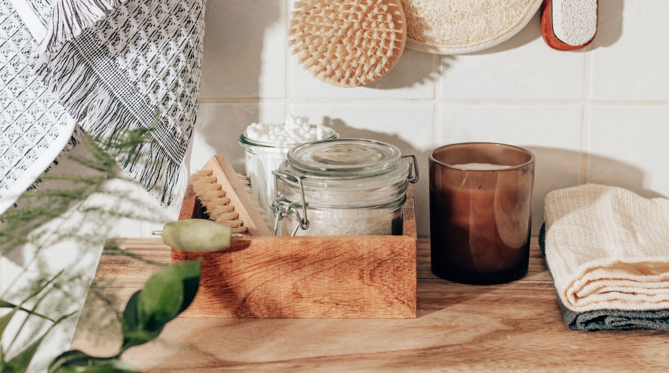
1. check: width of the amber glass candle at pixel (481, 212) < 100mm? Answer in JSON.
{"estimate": true}
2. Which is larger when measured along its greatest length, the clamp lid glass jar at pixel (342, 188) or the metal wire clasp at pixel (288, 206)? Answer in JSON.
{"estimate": "clamp lid glass jar"}
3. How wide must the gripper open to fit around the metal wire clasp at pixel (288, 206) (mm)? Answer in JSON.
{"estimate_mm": 26}
